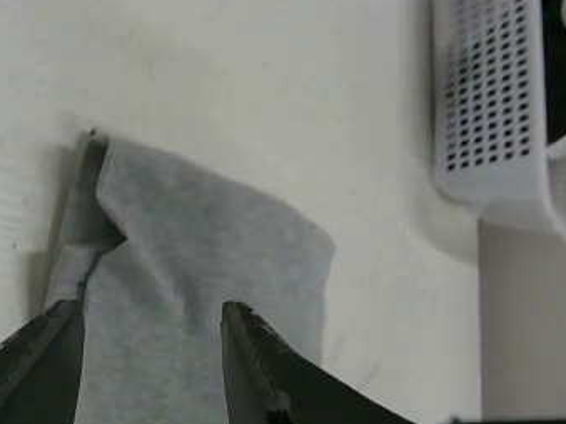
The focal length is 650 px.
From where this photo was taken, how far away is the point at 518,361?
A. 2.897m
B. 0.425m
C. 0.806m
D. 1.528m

C

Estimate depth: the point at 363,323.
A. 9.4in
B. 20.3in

B

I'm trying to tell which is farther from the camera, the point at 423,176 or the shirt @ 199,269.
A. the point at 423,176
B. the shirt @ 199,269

A

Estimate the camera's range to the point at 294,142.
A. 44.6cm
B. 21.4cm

A

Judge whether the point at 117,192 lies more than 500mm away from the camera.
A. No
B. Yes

A

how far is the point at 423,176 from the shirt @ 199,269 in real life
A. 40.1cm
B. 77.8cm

A

